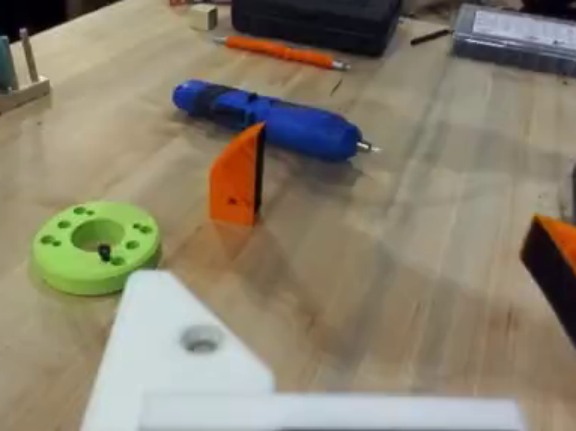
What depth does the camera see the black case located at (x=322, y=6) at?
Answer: The camera is separated from the black case located at (x=322, y=6) by 0.765 meters.
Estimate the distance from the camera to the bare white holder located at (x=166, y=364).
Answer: From the viewpoint of this photo, the bare white holder located at (x=166, y=364) is 0.122 meters away.
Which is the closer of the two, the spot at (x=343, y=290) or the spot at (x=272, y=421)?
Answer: Of the spot at (x=343, y=290) and the spot at (x=272, y=421), the camera is closer to the spot at (x=272, y=421).
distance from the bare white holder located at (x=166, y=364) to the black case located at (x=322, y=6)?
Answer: Measured point to point, the bare white holder located at (x=166, y=364) and the black case located at (x=322, y=6) are 0.726 meters apart.
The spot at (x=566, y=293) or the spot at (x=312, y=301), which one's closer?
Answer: Weighing the spot at (x=312, y=301) against the spot at (x=566, y=293) for camera distance, the nearer is the spot at (x=566, y=293).
